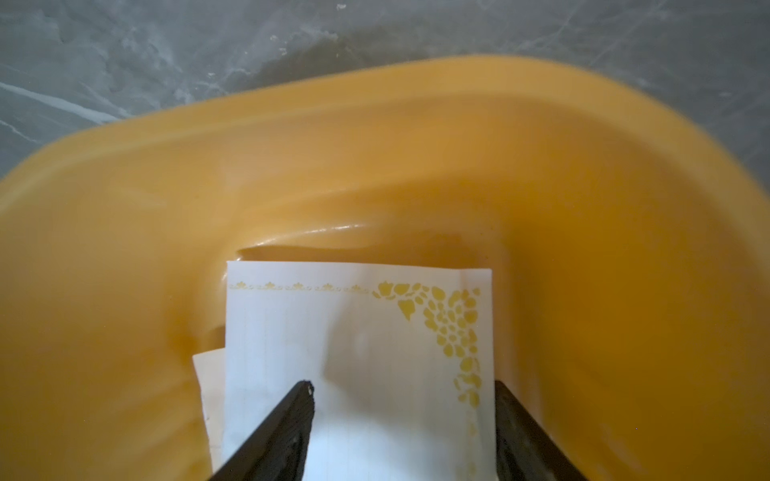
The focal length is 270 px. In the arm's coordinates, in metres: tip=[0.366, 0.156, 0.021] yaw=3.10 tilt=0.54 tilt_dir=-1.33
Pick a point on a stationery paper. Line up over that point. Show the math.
Stationery paper: at (357, 353)
Going straight down, the gripper lands at: (395, 396)
Offset right in the picture ≈ -0.013 m
Offset up in the picture ≈ 0.013 m
Picture right, in the arm's axes = (cos(yaw), sin(yaw)) = (cos(3.10), sin(3.10)) = (-0.999, 0.042)
Picture up, in the arm's axes = (-sin(yaw), cos(yaw)) = (-0.042, -0.999)
Move = offset right × picture right + offset up × picture up = -0.013 × (-0.999, 0.042) + 0.013 × (-0.042, -0.999) = (0.012, -0.014) m
Goal = tip + move = (0.366, 0.156) + (0.012, -0.014) = (0.378, 0.142) m
Length of the move = √(0.012² + (-0.014)²) = 0.018 m
Lined up before moving (within 0.02 m)? 0.018 < 0.02, so yes
